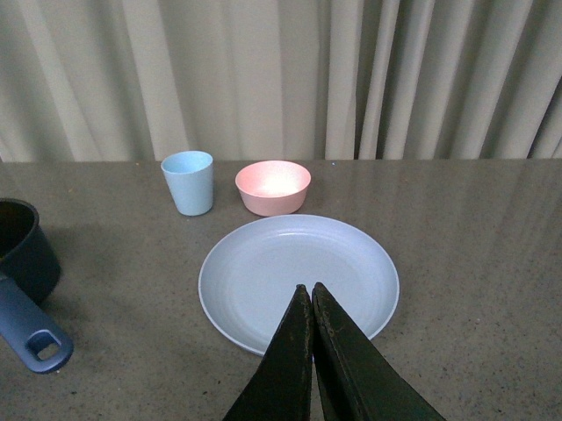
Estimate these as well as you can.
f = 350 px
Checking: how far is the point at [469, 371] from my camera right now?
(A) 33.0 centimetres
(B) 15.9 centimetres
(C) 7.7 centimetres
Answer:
(A)
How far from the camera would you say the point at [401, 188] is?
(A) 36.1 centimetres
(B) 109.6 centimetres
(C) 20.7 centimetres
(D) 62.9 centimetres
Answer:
(D)
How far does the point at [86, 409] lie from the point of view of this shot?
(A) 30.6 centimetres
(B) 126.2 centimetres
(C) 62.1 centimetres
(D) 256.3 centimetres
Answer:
(A)
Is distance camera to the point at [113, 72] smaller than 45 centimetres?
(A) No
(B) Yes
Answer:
(A)
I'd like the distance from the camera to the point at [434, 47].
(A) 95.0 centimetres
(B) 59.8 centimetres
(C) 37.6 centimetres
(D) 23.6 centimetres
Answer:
(B)
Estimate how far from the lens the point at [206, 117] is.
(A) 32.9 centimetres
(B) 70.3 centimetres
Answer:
(B)
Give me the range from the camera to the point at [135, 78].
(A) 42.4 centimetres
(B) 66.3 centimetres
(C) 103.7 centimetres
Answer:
(B)
